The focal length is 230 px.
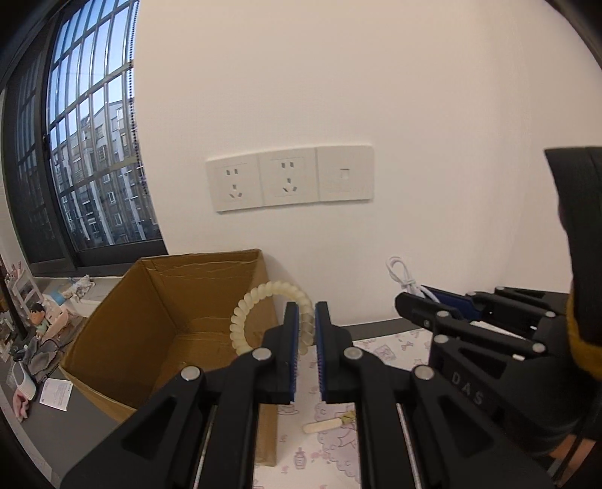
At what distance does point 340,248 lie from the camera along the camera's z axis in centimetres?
40.2

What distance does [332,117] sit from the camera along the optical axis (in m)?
0.295

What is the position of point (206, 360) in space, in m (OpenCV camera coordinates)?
(-0.208, 0.234, 0.409)

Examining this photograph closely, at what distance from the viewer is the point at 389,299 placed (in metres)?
0.467

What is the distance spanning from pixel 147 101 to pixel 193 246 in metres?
0.281

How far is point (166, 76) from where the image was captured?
239 mm

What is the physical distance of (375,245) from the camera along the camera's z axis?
40.0 centimetres

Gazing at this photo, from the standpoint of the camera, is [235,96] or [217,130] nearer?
[235,96]

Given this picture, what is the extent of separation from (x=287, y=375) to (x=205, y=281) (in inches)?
15.47

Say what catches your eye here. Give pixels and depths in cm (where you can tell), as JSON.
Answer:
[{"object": "open cardboard box", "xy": [151, 301], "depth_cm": 40.2}, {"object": "paper slip", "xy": [57, 393]}, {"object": "sleeve", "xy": [583, 263]}, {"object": "cable", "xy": [403, 275]}, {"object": "cream spiral hair tie", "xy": [248, 305]}, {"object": "cream hair clip", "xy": [327, 424], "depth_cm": 29.4}]

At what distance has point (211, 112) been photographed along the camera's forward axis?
0.924 ft

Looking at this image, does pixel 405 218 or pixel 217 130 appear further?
pixel 405 218

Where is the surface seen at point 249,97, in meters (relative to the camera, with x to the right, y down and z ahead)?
(-0.083, -0.219, 0.276)

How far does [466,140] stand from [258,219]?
396 mm

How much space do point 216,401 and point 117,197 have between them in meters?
0.912

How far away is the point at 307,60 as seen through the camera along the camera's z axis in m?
0.250

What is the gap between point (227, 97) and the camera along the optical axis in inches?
10.72

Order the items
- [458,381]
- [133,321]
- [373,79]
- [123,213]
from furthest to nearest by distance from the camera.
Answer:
[123,213], [133,321], [373,79], [458,381]
